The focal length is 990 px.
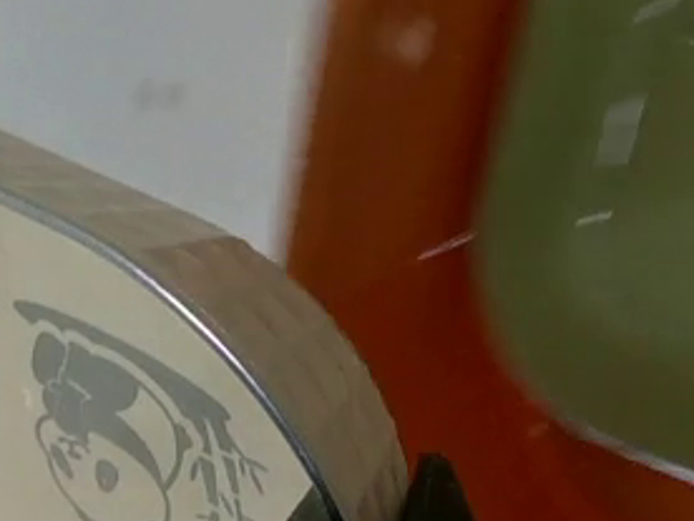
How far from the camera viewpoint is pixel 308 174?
0.628 ft

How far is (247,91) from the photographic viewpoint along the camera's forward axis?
392 mm

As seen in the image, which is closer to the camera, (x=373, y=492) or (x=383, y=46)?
(x=373, y=492)

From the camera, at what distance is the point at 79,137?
1.445 feet

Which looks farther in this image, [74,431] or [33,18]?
[33,18]

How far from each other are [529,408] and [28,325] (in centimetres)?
18.6

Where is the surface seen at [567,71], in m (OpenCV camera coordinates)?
(0.053, -0.045, 0.238)

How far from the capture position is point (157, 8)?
0.41 metres

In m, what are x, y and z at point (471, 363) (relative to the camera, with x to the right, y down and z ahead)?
(0.036, 0.030, 0.285)

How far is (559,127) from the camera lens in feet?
0.80

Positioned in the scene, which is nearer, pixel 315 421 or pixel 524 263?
pixel 315 421

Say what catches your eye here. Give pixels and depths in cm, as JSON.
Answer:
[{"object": "cream plate", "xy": [33, 439], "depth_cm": 20.0}]

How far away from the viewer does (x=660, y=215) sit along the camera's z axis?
0.26 m

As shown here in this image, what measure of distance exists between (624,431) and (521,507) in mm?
86

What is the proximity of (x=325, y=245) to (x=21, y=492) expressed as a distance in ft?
0.27

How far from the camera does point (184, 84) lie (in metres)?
0.41

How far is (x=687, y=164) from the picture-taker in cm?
25.6

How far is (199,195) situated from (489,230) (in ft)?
0.65
